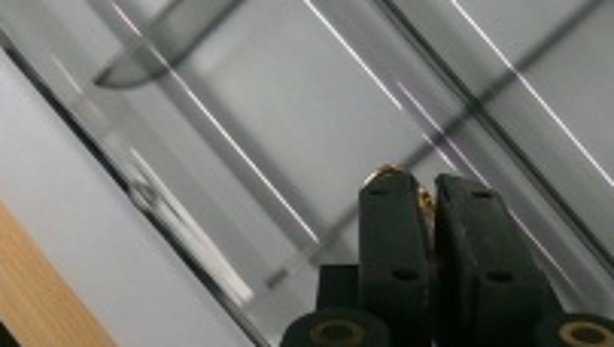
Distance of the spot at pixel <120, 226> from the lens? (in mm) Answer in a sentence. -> The z-distance from the camera to the spot at pixel <120, 226> is 178 millimeters.
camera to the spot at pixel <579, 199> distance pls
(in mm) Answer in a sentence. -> The depth of the spot at pixel <579, 199> is 152 millimeters.
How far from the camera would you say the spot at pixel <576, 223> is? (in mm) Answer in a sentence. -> Seen from the camera, the spot at pixel <576, 223> lies at a depth of 152 millimeters.
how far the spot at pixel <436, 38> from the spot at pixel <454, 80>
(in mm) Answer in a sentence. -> The straight-line distance between the spot at pixel <436, 38> and the spot at pixel <454, 80> is 11 millimeters.
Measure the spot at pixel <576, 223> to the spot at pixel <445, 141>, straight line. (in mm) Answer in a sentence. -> The spot at pixel <576, 223> and the spot at pixel <445, 141> sit about 37 millimeters from each other.
